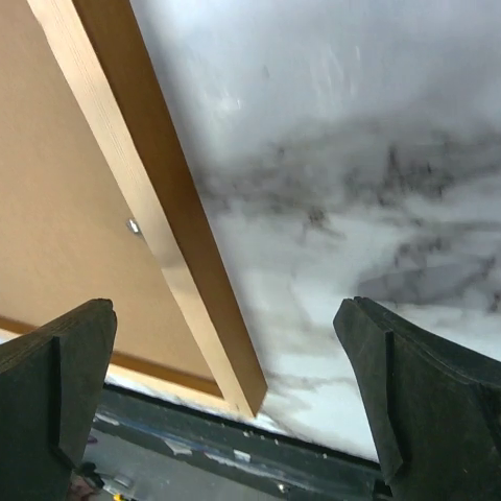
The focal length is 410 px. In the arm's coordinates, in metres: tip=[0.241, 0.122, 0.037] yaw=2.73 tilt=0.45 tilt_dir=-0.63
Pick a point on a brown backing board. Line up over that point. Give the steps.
Brown backing board: at (19, 211)
Spot straight below the gripper: (257, 261)
Offset right in the image ≈ -0.133 m
Offset up in the image ≈ -0.013 m (measured in the arm's xy plane; from this camera angle, the point appears above the landing spot)
Image right, in the arm's axes = (cos(yaw), sin(yaw)) = (cos(2.73), sin(2.73)) = (-0.916, 0.400)
Image up, in the arm's axes = (-sin(yaw), cos(yaw)) = (-0.400, -0.916)
Move = offset right · image right + offset up · image up = -0.133 · (-0.916, 0.400) + (-0.013) · (-0.400, -0.916) = (0.127, -0.041) m
Goal = tip + move = (0.241, 0.122) + (0.127, -0.041) = (0.368, 0.081) m
Distance to move = √(0.127² + (-0.041)²) = 0.133 m
Already lined up (within 0.02 m)? 0.133 ≥ 0.02, so no
